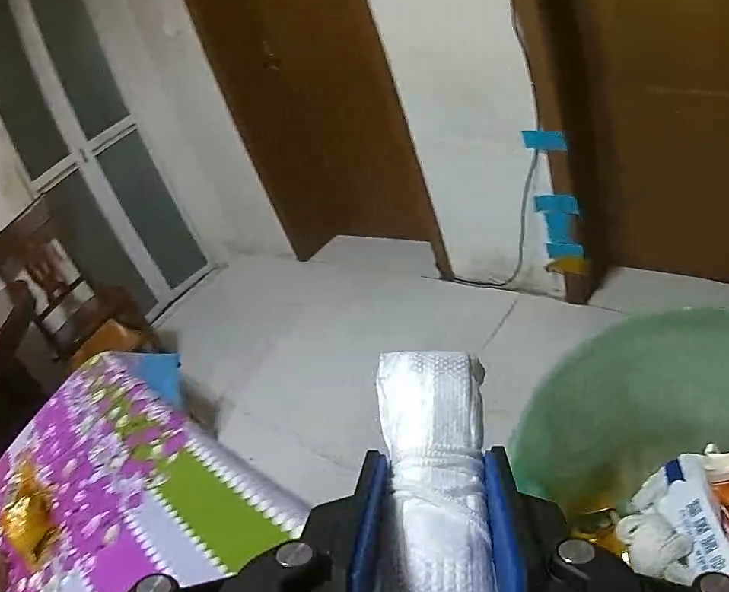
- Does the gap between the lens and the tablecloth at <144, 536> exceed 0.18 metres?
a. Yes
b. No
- a
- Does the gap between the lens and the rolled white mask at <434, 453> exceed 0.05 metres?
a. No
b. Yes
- b
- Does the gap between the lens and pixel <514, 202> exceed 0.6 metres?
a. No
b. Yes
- b
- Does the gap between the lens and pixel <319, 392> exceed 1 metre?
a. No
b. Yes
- b
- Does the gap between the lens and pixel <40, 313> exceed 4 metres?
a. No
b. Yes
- a
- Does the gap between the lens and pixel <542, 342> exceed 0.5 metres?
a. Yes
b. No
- a
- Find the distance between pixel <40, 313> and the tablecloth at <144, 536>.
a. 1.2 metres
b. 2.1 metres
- b
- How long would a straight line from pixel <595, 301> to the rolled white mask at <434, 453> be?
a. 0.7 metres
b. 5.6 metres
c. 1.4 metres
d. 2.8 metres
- c
